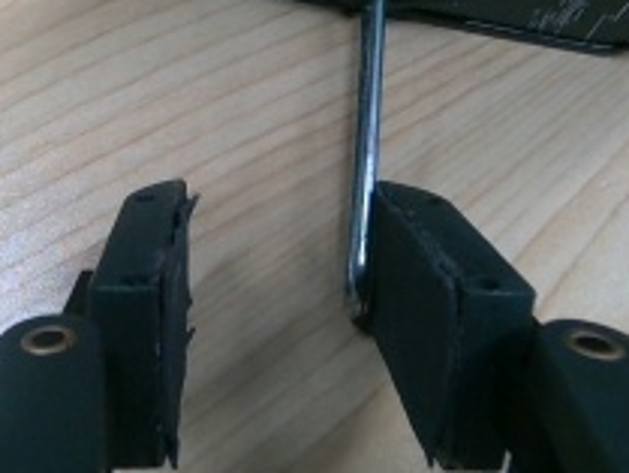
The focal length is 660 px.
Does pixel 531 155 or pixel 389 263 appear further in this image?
pixel 531 155

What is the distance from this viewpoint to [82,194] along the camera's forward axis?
4.59 inches

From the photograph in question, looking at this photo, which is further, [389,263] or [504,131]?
[504,131]

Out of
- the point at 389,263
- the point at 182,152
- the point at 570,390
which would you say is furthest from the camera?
the point at 182,152

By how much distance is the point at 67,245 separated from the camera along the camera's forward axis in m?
0.111

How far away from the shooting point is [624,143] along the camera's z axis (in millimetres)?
138

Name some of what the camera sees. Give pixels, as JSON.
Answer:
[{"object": "thin metal stand wire", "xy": [362, 94]}]

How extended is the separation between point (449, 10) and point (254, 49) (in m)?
0.042

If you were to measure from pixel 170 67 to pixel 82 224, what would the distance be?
40 millimetres

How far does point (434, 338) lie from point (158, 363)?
0.104 ft

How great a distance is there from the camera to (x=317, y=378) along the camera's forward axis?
0.107 meters

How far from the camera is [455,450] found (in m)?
0.079

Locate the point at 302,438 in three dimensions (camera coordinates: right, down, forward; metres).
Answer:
(-0.002, 0.031, 0.102)

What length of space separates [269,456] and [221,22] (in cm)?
9.1

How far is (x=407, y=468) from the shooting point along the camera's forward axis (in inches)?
4.04

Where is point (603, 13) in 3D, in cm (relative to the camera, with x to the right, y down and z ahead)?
(5.6, -4.4, 13.5)

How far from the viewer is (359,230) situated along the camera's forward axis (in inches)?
4.56

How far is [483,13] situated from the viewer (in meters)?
0.141
